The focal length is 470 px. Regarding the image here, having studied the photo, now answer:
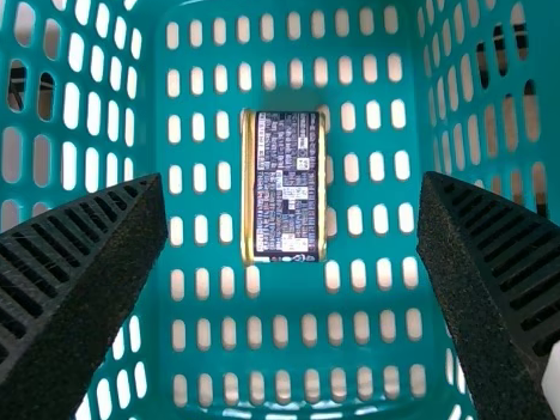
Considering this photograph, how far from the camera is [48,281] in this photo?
3.63 inches

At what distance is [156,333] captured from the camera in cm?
33.8

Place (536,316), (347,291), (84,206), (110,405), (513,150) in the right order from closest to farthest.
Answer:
(536,316)
(84,206)
(513,150)
(110,405)
(347,291)

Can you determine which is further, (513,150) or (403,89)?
(403,89)

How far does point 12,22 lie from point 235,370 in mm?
248

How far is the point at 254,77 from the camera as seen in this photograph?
344mm

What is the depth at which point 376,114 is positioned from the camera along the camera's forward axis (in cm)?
33.1

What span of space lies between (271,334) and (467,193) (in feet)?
0.79

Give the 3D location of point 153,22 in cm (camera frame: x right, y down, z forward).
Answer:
(-9.4, -14.1, 34.9)

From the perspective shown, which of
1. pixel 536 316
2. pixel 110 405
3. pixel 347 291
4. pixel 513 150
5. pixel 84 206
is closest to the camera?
pixel 536 316

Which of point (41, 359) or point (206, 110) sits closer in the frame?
point (41, 359)

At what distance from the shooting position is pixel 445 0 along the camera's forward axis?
10.32 inches

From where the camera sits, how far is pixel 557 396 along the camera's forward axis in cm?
6.5

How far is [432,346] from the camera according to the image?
318mm

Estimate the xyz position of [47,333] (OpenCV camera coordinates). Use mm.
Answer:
(-40, 21, 84)

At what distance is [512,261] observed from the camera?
9.2 cm

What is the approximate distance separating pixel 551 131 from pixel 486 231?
96mm

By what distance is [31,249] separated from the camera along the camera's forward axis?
102mm

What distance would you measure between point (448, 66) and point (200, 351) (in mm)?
251

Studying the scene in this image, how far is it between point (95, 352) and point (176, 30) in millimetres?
300

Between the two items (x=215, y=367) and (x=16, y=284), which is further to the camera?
(x=215, y=367)

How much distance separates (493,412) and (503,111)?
0.520 ft

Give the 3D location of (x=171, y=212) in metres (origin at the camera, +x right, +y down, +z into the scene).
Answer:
(-0.078, 0.001, 0.347)
